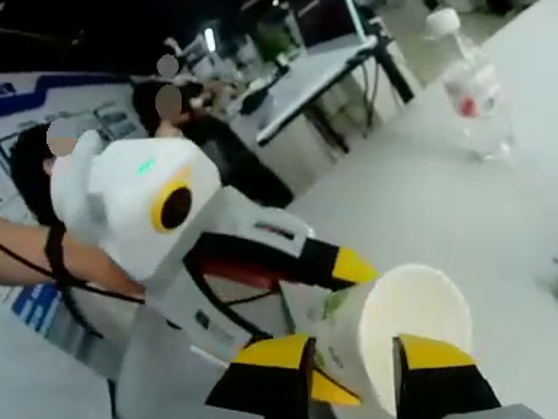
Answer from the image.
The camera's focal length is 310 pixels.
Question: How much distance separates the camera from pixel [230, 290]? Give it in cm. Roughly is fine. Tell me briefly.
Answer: Approximately 37 centimetres.

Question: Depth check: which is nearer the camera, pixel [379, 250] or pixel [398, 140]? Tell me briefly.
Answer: I'd say pixel [379, 250].

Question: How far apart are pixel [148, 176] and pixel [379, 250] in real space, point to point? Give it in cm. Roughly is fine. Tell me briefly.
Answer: Roughly 27 centimetres in a straight line.

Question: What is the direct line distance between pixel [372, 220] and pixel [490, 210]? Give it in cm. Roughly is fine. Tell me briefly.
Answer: It comes to 15 centimetres.

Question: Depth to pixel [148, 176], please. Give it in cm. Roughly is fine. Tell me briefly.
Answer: 13 centimetres, roughly.

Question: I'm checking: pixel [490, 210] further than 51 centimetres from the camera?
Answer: no

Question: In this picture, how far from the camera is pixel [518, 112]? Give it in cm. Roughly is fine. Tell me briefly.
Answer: Somewhere near 30 centimetres.

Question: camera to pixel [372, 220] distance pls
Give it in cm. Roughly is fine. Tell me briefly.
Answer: Estimated at 37 centimetres.

